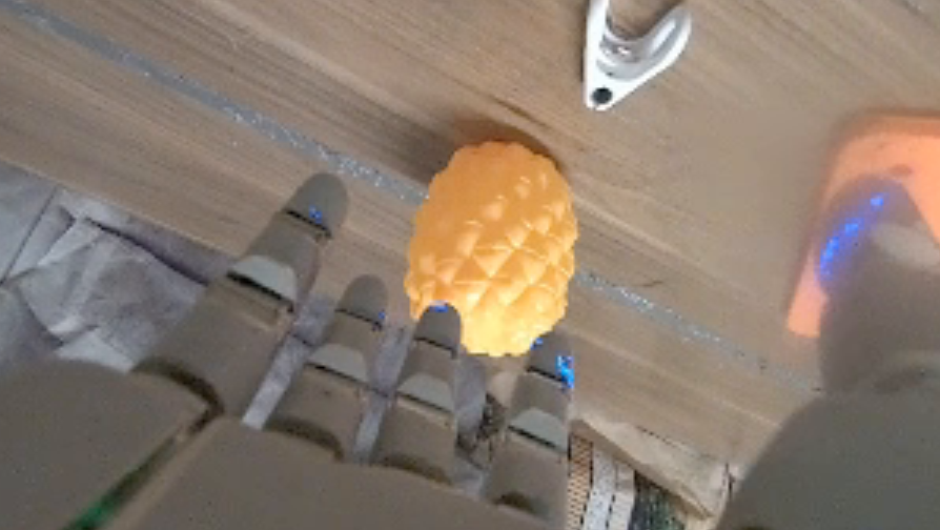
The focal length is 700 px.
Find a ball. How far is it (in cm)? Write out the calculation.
Pixel: (493, 247)
Edges: (412, 236), (571, 259)
Apparent size = √((571 − 412)² + (259 − 236)²) = 161 px
Actual size ≈ 7.6 cm
Distance from the camera = focal length × actual size / apparent size = 700 × 7.6 / 161 = 33.0 cm
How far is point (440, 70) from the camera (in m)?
0.32
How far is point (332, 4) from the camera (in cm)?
29.5
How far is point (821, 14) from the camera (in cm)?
23.7
